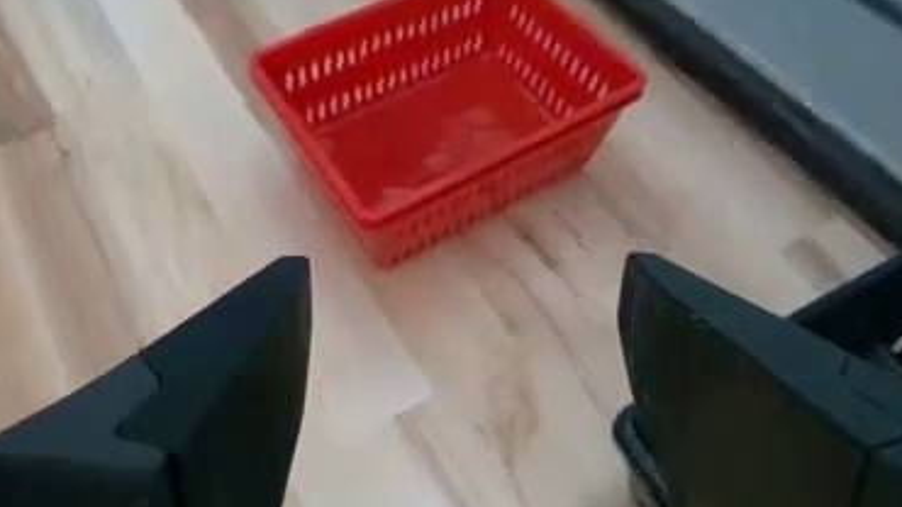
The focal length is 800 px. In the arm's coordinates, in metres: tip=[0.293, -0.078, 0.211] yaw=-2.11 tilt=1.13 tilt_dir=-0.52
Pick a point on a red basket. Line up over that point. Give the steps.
Red basket: pixel (449, 93)
Where the gripper would land: below the image
Gap right in the image ≈ 0.011 m
Gap up in the image ≈ 0.266 m
Image right, in the arm's axes = (cos(yaw), sin(yaw)) = (cos(-2.11), sin(-2.11)) = (-0.513, -0.858)
Image up, in the arm's axes = (-sin(yaw), cos(yaw)) = (0.858, -0.513)
Move = gap right * image right + gap up * image up = 0.011 * (-0.513, -0.858) + 0.266 * (0.858, -0.513) = (0.223, -0.146) m
Target = tip + move = (0.293, -0.078) + (0.223, -0.146) = (0.516, -0.224) m
Distance to move = sqrt(0.223^2 + (-0.146)^2) = 0.267 m
Lined up to begin with (within 0.02 m)? 0.267 >= 0.02, so no
